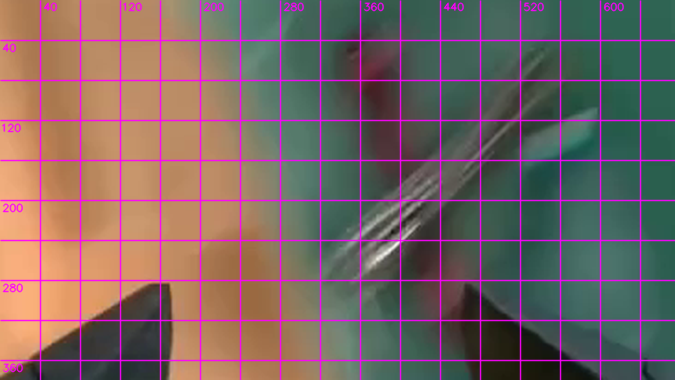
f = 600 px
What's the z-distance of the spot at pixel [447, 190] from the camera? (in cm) 31.2 cm
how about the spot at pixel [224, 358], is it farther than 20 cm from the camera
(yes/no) yes
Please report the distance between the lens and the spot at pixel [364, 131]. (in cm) 32.2 cm
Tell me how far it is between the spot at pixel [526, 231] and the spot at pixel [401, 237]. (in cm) 7.2 cm
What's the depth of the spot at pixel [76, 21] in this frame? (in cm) 32.6 cm
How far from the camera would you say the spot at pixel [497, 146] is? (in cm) 32.3 cm
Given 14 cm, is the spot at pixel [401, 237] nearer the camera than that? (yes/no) no
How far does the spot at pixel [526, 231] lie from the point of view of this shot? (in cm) 32.6 cm
